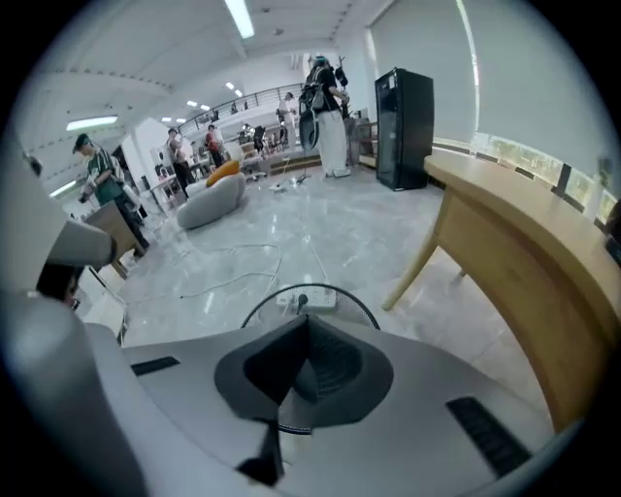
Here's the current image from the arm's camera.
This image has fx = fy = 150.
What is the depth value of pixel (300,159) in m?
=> approx. 2.859 metres
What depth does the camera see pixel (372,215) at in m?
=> approx. 0.924 metres
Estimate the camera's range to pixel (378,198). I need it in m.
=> approx. 1.124 metres
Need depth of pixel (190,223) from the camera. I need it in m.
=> approx. 1.256 metres
